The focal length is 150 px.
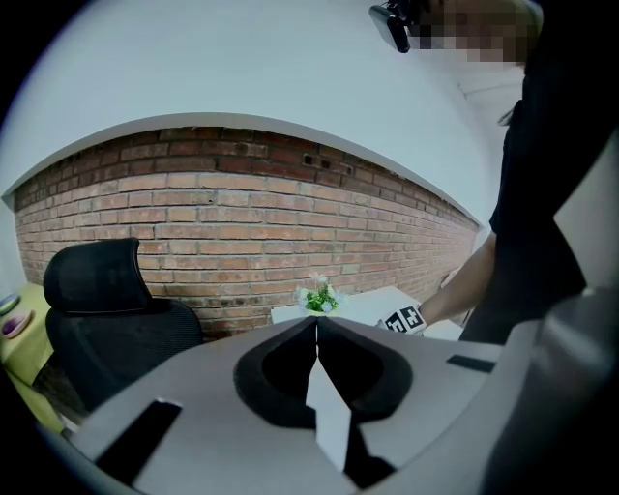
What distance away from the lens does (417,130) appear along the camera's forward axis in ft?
1.678

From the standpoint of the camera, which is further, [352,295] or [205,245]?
[352,295]

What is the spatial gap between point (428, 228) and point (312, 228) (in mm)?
989

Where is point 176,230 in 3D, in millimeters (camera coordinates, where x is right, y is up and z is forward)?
(-485, 57, 409)

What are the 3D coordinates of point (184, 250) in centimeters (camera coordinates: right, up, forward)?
(-47.1, -1.6, 43.6)

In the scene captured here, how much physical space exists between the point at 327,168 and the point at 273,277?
0.512 meters

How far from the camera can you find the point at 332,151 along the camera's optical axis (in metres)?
0.545

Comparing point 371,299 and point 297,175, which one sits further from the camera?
point 371,299

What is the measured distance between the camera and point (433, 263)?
45.53 inches

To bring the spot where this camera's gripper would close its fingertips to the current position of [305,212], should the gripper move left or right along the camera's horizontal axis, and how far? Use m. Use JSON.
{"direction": "left", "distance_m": 0.036}

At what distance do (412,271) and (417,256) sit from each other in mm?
121

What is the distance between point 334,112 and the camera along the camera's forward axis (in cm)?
36.6

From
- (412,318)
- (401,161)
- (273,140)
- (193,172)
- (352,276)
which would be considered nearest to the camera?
(412,318)

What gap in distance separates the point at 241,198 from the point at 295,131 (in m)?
0.291

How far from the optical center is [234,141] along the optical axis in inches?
16.05

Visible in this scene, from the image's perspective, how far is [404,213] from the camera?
0.805 metres

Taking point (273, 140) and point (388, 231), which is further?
point (388, 231)

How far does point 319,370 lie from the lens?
352mm

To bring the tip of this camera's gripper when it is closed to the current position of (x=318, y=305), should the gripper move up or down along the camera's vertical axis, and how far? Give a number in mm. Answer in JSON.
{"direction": "down", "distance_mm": 156}

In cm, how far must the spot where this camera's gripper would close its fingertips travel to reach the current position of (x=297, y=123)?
47.2

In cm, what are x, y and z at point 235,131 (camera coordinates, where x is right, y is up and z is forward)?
(-26.8, 40.2, 39.7)

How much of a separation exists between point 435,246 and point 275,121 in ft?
4.861

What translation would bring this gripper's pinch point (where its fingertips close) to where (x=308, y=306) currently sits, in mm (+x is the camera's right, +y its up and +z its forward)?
(-23, -161, 384)

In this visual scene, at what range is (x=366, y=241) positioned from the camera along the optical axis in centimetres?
73.7

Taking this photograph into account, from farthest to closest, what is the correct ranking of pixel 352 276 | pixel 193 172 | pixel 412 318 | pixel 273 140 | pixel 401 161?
1. pixel 352 276
2. pixel 401 161
3. pixel 273 140
4. pixel 193 172
5. pixel 412 318

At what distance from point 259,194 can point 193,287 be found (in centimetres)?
45.1

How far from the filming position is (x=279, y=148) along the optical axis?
47.1 centimetres
